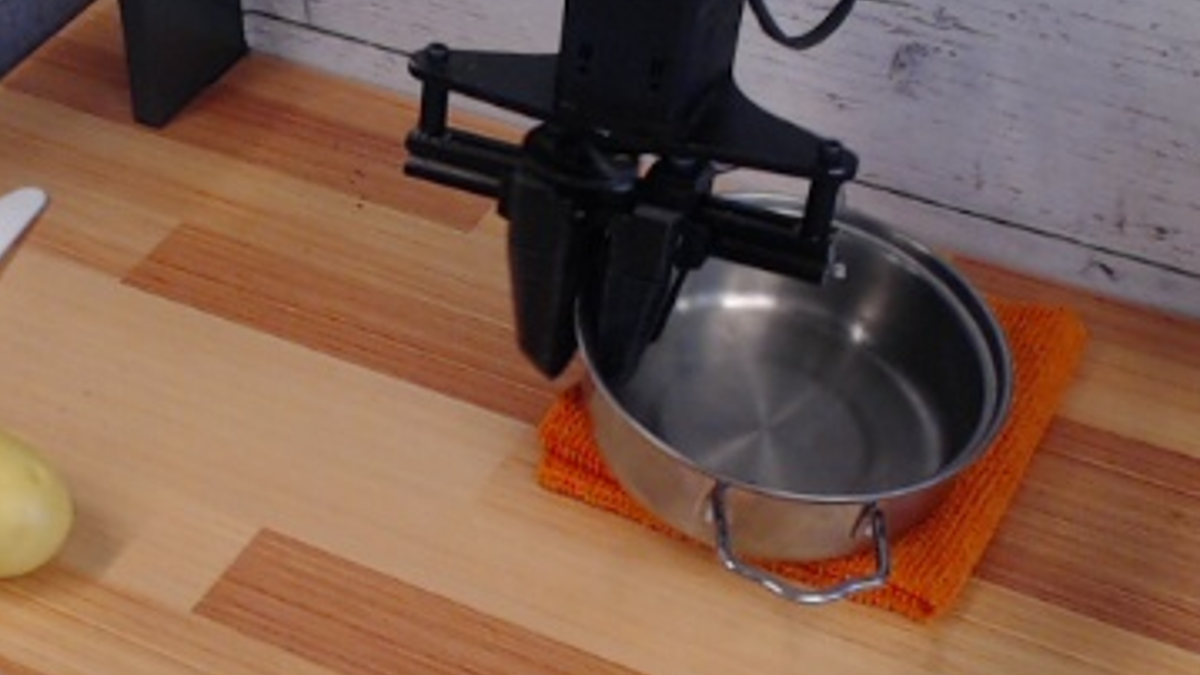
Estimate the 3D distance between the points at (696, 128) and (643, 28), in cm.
2.7
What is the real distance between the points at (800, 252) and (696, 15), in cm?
5.8
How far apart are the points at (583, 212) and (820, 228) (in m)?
0.054
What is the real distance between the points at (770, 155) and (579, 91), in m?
0.043
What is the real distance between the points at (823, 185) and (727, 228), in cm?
2.4
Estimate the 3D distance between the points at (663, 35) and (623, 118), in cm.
2.2
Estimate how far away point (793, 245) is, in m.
0.442
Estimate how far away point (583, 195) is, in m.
0.455
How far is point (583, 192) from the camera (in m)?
0.454
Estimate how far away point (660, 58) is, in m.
0.422
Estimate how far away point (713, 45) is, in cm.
43.7
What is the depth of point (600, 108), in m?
0.434
